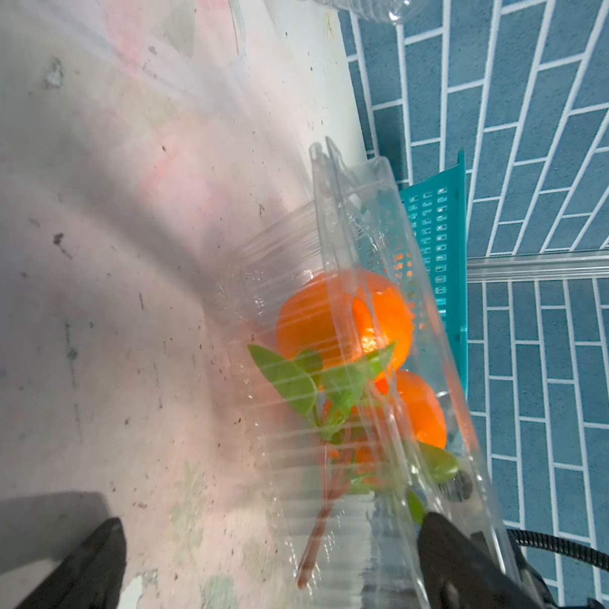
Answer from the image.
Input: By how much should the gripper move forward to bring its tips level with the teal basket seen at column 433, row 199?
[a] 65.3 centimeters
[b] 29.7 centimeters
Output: b
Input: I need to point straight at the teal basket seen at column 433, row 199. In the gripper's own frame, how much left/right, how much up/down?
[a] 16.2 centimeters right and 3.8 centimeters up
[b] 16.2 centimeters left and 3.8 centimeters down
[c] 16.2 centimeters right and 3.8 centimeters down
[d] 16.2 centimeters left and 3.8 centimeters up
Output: a
